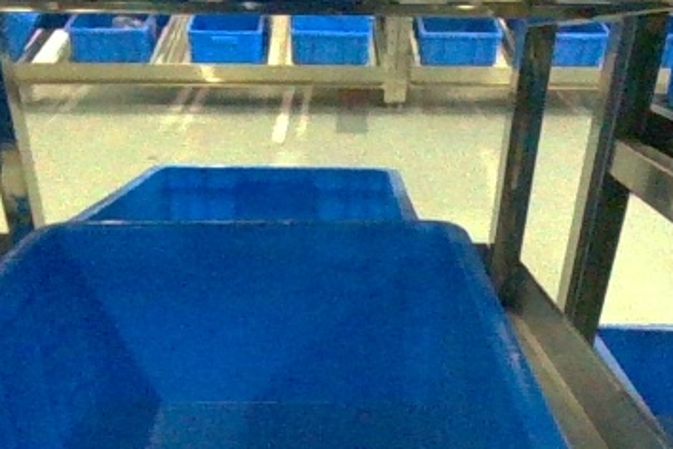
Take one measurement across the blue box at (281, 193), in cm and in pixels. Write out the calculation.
Physical size ≈ 33.0 cm
Edge pixels: (115, 193), (405, 193)
Size in pixels = 405 − 115 = 290 px
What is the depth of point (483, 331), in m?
0.443
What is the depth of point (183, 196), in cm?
101.6
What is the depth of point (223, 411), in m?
0.654
